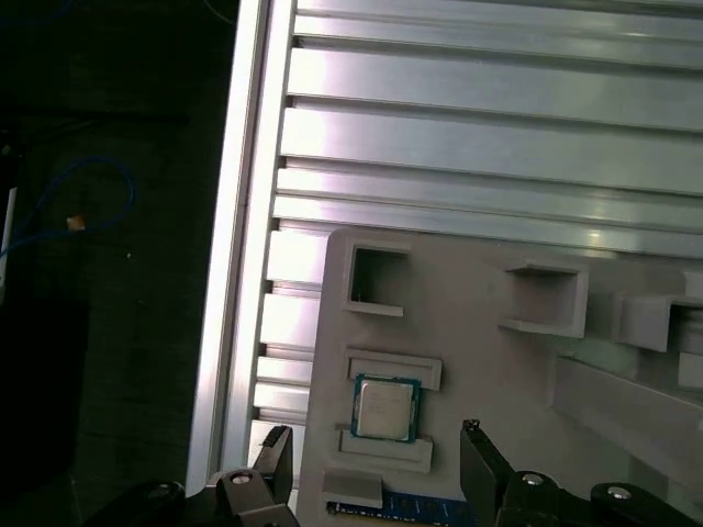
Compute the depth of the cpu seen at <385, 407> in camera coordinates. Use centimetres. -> Approximately 24.8 centimetres.
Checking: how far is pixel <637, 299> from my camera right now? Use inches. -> 9.5 inches.
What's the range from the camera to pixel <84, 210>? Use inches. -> I'd estimate 45.9 inches.
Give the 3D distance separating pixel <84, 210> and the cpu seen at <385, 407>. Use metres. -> It's about 1.205 metres.
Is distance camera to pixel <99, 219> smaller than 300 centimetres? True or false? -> True.
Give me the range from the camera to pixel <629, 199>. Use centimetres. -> It's roughly 26.9 centimetres from the lens.
